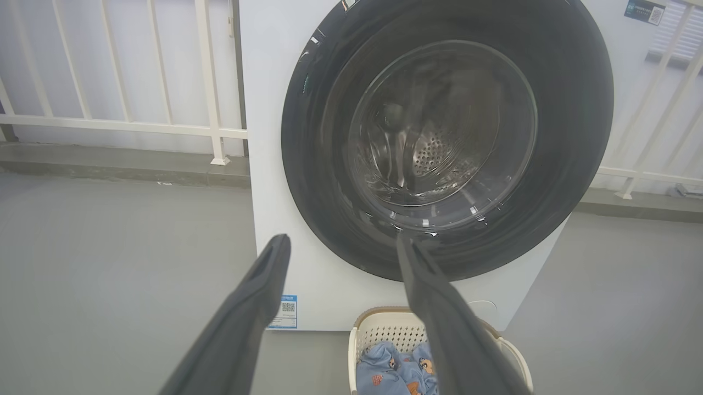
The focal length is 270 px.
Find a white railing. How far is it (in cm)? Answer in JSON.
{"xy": [121, 127], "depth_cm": 119.6}
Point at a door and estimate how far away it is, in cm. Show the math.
Pixel: (571, 137)
Endpoints: (281, 140), (607, 140)
Span in the image = 607 − 281 = 326 px
Real span ≈ 47.4 cm
Depth = focal length × real span / span in the image = 270 × 47.4 / 326 = 39.3 cm
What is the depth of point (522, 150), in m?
0.43
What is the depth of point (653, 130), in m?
1.35
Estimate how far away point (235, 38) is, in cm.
107.4
